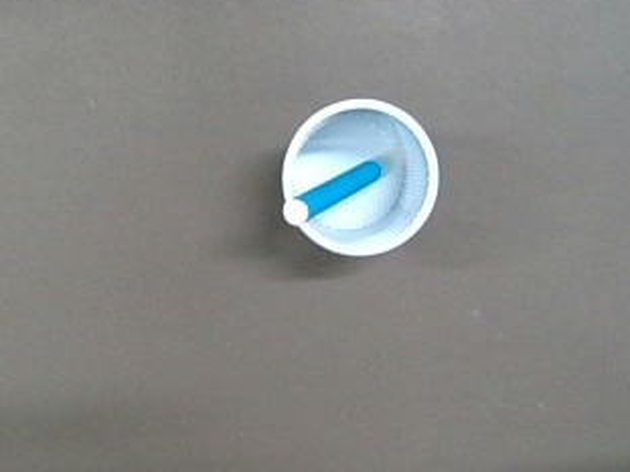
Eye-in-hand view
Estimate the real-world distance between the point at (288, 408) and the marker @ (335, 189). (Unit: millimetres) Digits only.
171
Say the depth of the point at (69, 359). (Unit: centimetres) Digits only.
56.7
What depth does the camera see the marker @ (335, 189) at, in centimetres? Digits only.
52.0
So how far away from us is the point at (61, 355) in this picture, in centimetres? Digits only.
56.7
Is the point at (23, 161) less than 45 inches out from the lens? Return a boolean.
True
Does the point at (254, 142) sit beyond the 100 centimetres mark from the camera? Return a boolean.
False
